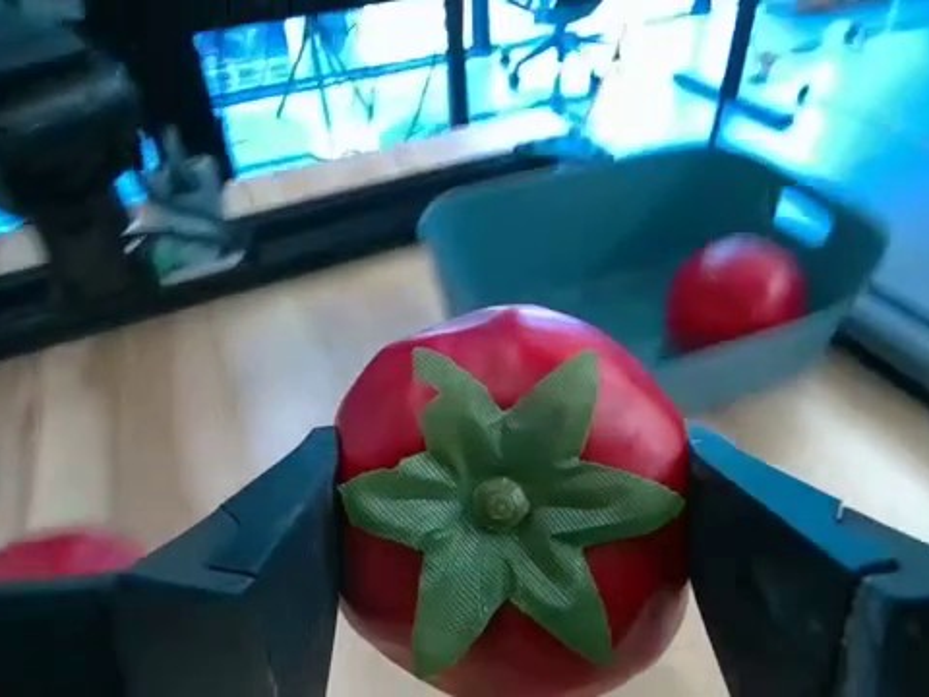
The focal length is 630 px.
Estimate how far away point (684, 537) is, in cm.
9.3
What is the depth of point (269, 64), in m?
3.017
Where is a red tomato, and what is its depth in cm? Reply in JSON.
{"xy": [738, 287], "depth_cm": 30.1}
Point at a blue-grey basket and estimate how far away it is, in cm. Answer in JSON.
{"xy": [569, 241], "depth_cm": 37.6}
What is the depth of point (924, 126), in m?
2.700
